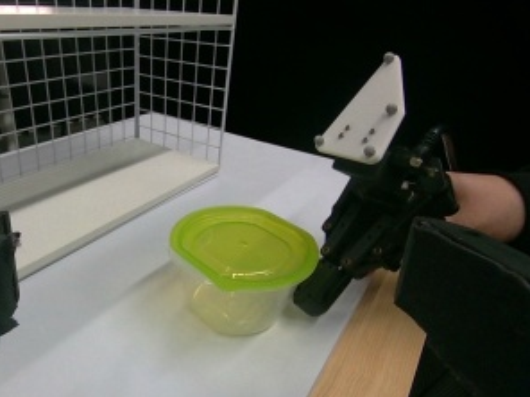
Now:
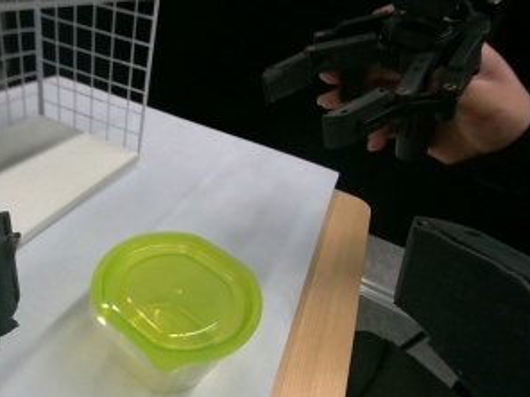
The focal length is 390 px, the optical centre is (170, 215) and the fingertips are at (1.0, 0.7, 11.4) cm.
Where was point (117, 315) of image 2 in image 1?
[190, 255]
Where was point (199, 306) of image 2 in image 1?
[263, 257]
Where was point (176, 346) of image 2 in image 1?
[242, 278]
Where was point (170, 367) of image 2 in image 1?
[235, 289]
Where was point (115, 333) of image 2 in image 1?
[187, 266]
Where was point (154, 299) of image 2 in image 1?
[224, 251]
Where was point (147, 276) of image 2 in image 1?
[217, 236]
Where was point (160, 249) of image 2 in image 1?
[229, 218]
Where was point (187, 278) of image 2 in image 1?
[251, 239]
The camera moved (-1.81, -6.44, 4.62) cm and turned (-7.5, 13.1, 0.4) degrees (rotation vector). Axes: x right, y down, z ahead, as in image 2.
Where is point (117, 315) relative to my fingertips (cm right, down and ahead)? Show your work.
Match in image 1: (190, 255)
Lens distortion: small
Corrected for the turn = (190, 255) rotated by (7.5, -13.1, -0.4) degrees = (100, 204)
Parallax in y = 204 - 315 = -111 px
Pixels from centre = 204 - 215 = -11 px
Depth = (focal length × move down - pixels from centre × move ahead) / parallax = (390 × (-6.44) - (-11) × 4.62) / (-111) = (-2511.6 - (-50.82)) / (-111) = -2460.78 / (-111) = 22.2 cm
Right of the camera = (x - centre x) × depth / focal length = (117 - 170) × 22.2 / 390 = -3.0 cm
Down from the camera = (y - centre y) × depth / focal length = (315 - 215) × 22.2 / 390 = 5.7 cm
From the fingertips = (right, down, depth) - fingertips = (-3.0, 5.7, 22.2) - (1.0, 0.7, 11.4) = (-4.0, 5.0, 10.8) cm
Would closing now pinch that exact spot? no
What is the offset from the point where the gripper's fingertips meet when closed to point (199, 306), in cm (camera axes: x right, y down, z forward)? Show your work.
Match in image 1: (263, 257)
Lens distortion: small
Corrected for the turn = (263, 257) rotated by (7.5, -13.1, -0.4) degrees = (172, 205)
Parallax in y = 205 - 306 = -101 px
Pixels from centre = 205 - 215 = -10 px
Depth = (focal length × move down - pixels from centre × move ahead) / parallax = (390 × (-6.44) - (-10) × 4.62) / (-101) = (-2511.6 - (-46.2)) / (-101) = -2465.4 / (-101) = 24.4 cm
Right of the camera = (x - centre x) × depth / focal length = (199 - 170) × 24.4 / 390 = 1.8 cm
Down from the camera = (y - centre y) × depth / focal length = (306 - 215) × 24.4 / 390 = 5.7 cm
From the fingertips = (right, down, depth) - fingertips = (1.8, 5.7, 24.4) - (1.0, 0.7, 11.4) = (0.8, 5.0, 13.0) cm
Would closing now pinch that exact spot? no
